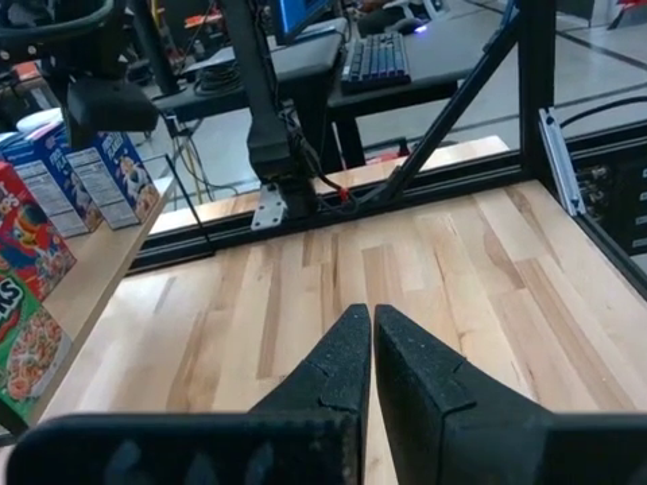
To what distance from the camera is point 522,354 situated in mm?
412

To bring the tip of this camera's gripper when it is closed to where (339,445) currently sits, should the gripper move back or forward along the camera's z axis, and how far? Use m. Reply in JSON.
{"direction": "back", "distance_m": 0.074}

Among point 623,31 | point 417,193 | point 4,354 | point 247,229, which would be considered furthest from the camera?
point 623,31

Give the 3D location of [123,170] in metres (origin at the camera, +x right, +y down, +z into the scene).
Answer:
(-0.237, -0.085, 0.519)

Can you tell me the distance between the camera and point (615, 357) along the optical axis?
38.3 centimetres

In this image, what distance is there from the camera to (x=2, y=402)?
288 mm

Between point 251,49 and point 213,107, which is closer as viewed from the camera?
point 251,49

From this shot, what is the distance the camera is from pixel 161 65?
1069mm

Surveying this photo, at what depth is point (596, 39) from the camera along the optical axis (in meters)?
3.661

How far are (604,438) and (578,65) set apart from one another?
4044 mm

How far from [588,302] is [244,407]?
1.213ft

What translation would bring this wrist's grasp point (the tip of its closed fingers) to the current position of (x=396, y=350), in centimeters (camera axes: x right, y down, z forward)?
(0.1, 0.0, -2.9)

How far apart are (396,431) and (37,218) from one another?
1.553 ft

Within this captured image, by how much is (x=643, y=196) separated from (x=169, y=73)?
103.4cm

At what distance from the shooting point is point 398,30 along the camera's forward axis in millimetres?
1340

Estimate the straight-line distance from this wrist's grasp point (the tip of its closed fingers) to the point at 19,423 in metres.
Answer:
0.307

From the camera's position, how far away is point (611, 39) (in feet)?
11.736

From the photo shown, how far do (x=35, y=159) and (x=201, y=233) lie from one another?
29.1 centimetres

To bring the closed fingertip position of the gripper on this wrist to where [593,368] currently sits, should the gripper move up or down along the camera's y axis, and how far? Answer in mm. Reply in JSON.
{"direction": "down", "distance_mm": 93}

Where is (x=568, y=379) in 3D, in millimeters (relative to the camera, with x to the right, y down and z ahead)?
(217, 121, 379)

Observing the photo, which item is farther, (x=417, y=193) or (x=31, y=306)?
(x=417, y=193)

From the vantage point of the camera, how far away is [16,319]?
0.311m

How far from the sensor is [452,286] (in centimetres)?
51.1

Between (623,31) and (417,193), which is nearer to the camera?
(417,193)

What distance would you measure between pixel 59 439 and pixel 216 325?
1.802 ft

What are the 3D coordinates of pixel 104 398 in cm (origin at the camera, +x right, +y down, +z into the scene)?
(-25.6, 18.2, 51.0)

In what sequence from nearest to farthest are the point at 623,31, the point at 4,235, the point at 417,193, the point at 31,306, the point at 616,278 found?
1. the point at 31,306
2. the point at 4,235
3. the point at 616,278
4. the point at 417,193
5. the point at 623,31
